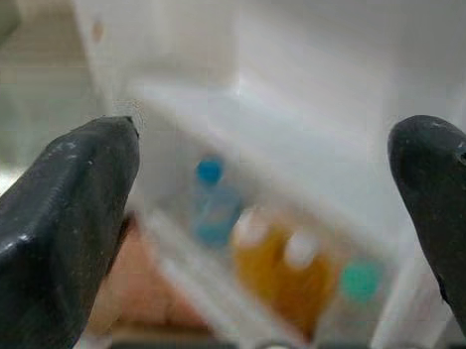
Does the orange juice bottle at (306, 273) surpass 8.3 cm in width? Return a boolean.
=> false
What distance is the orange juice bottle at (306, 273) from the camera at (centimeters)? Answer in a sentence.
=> The orange juice bottle at (306, 273) is at a depth of 42 cm.
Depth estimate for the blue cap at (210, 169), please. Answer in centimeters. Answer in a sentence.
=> Looking through the camera, the blue cap at (210, 169) is about 48 cm away.
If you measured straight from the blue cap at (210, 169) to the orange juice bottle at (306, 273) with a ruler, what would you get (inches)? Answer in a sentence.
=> Between the blue cap at (210, 169) and the orange juice bottle at (306, 273), the distance is 6 in.
